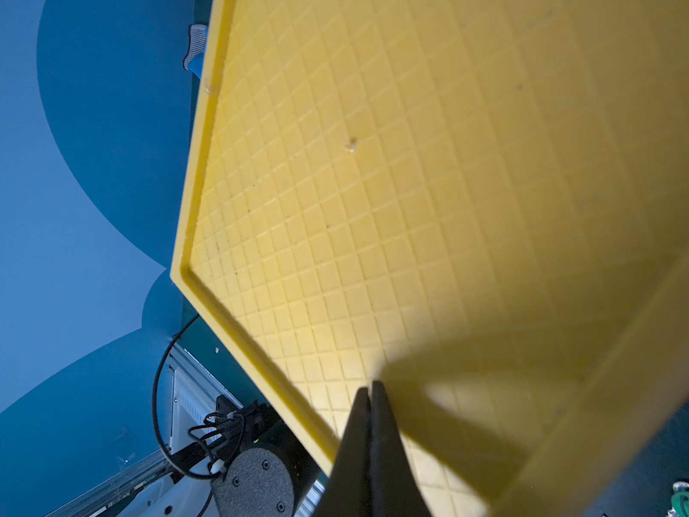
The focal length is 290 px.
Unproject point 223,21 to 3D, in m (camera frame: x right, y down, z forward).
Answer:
(-0.050, -0.092, 0.122)

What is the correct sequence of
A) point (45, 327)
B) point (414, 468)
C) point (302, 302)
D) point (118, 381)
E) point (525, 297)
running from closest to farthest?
1. point (525, 297)
2. point (414, 468)
3. point (302, 302)
4. point (45, 327)
5. point (118, 381)

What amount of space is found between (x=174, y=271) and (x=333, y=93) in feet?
0.420

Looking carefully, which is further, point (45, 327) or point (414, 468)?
point (45, 327)

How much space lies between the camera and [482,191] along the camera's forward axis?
0.071 meters

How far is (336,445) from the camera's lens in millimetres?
113

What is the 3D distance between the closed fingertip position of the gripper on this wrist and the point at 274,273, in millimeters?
62

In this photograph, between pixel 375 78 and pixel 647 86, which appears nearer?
pixel 647 86

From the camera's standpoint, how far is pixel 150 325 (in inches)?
26.05

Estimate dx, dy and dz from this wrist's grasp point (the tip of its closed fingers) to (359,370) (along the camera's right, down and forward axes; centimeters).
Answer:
(-0.1, -1.1, 0.8)

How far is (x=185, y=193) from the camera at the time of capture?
0.508 feet

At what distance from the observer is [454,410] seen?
0.086 meters

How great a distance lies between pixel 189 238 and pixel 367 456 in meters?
0.135

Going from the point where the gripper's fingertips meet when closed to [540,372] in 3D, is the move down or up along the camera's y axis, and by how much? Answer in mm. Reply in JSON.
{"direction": "up", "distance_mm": 21}

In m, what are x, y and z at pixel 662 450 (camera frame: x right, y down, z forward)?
(0.245, 0.138, 0.210)

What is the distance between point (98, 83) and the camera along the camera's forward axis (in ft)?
1.586

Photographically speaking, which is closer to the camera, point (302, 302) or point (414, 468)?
point (414, 468)

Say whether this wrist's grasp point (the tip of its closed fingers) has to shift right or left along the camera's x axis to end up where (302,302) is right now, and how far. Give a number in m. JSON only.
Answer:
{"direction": "left", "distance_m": 0.023}

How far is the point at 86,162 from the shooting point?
50.3 centimetres

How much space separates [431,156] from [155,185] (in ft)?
2.129

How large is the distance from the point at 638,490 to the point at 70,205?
31.02 inches

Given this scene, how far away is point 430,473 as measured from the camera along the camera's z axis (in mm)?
93

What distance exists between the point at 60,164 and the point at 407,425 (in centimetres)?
63.7

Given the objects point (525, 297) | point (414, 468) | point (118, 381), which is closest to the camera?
point (525, 297)

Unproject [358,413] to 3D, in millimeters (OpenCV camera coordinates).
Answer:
(4, 42, 85)

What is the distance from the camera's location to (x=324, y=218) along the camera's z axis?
0.104 m

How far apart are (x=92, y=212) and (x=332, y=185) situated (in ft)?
2.004
